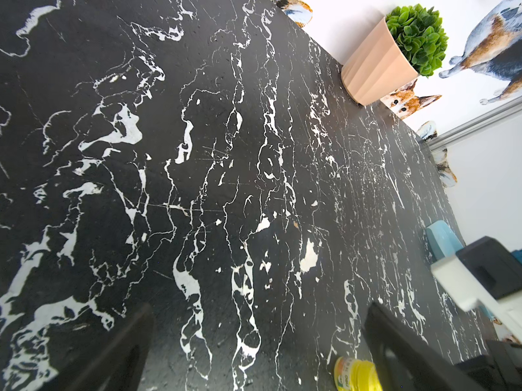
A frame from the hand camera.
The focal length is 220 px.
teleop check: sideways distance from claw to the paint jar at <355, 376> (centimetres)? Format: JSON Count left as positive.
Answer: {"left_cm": -9.4}
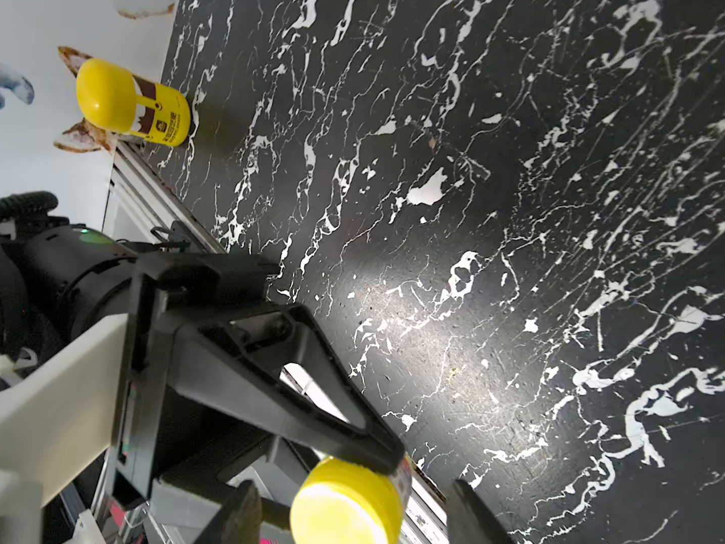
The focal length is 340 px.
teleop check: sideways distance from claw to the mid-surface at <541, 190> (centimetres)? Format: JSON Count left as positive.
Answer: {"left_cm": -15.0}
